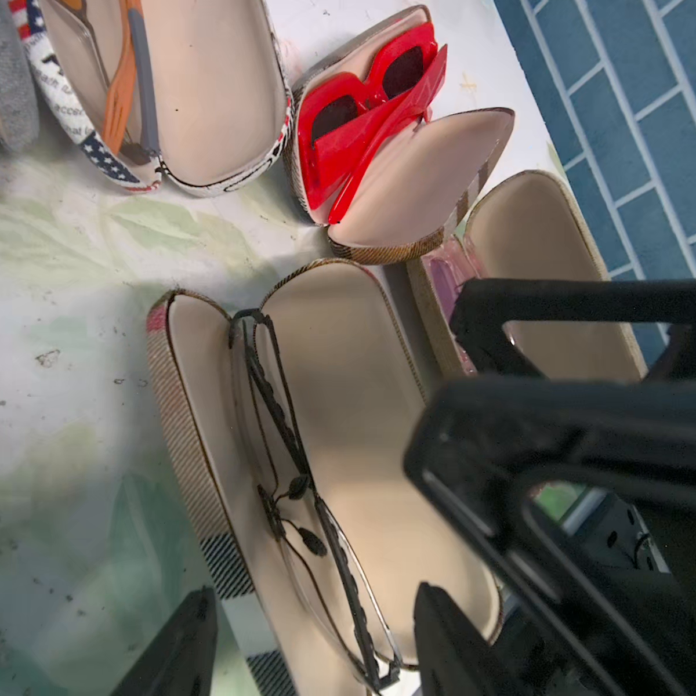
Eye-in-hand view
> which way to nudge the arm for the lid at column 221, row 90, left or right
Left
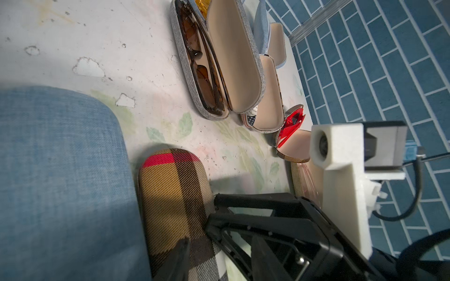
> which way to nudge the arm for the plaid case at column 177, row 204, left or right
Left
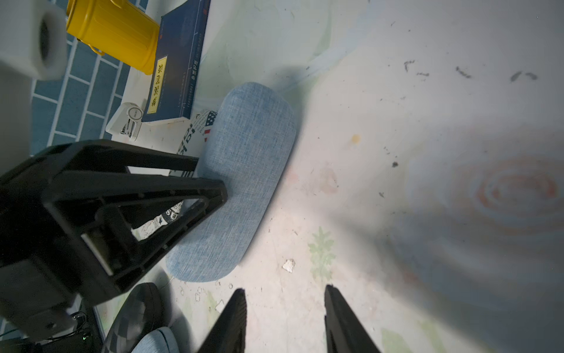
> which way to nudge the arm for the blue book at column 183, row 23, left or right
Left
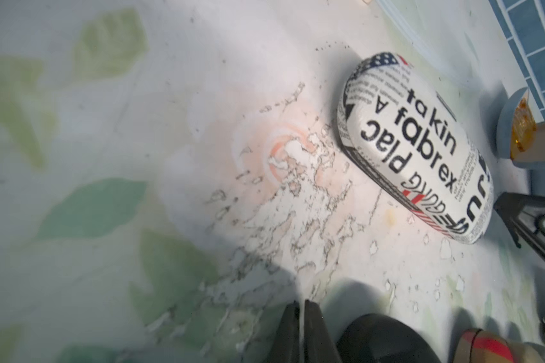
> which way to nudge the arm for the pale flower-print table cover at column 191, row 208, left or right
Left
